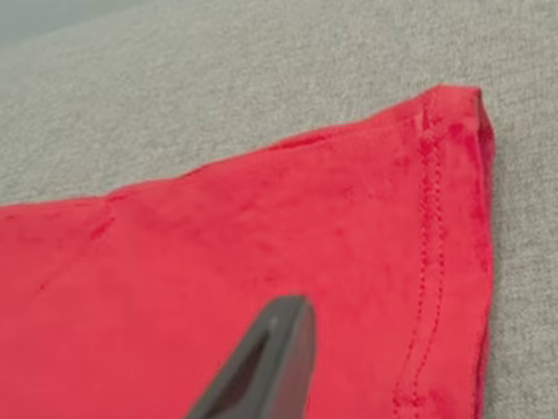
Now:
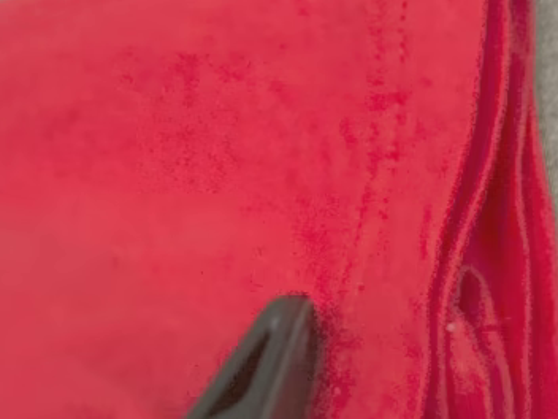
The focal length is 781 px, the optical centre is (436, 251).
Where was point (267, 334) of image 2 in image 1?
on the gripper
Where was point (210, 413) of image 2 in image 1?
on the gripper
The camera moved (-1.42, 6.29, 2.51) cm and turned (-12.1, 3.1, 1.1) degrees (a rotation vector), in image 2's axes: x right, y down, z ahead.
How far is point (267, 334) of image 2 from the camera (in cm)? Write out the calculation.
Match in image 1: it moves with the camera, so can't triangulate
Estimated depth ~ 9.7 cm
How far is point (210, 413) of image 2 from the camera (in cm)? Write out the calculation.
Match in image 1: it moves with the camera, so can't triangulate
Estimated depth ~ 8.5 cm
